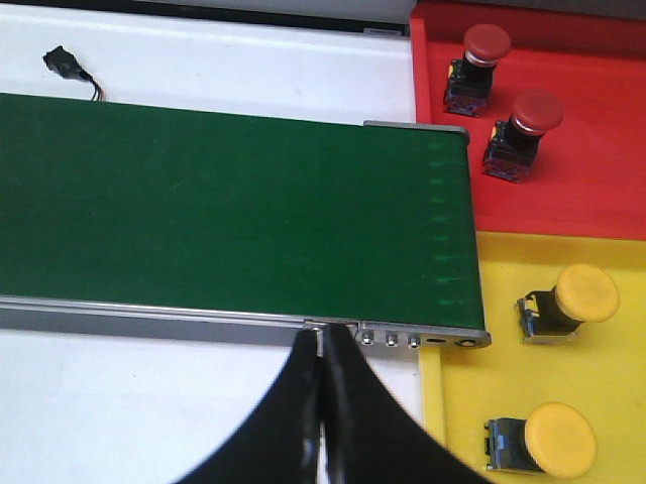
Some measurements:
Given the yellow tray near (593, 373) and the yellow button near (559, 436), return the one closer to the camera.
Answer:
The yellow button
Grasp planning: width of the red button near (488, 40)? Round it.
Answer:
4 centimetres
